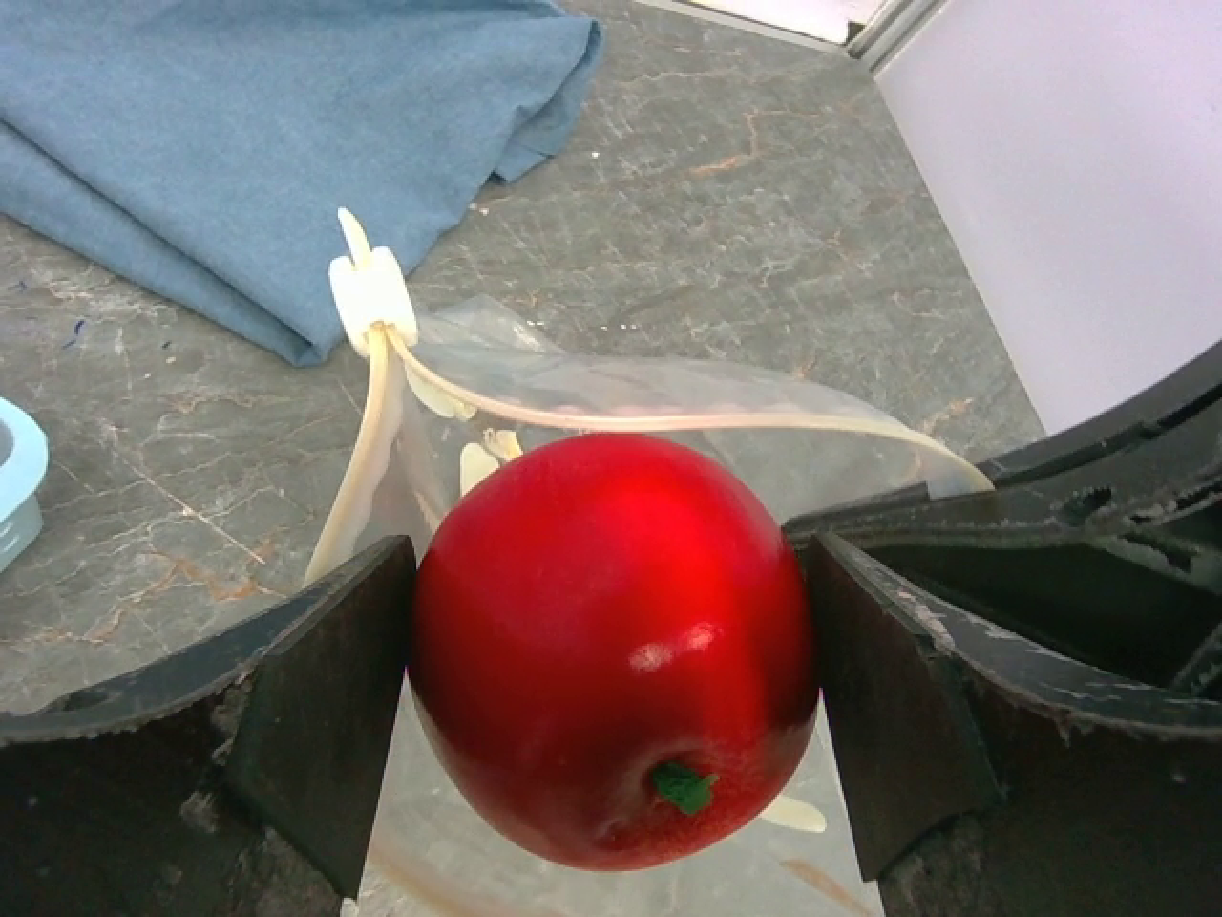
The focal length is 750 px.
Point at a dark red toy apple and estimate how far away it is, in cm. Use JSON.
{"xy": [613, 663], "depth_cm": 10.9}
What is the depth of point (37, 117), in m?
0.305
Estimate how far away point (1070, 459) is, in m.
0.133
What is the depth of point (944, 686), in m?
0.086
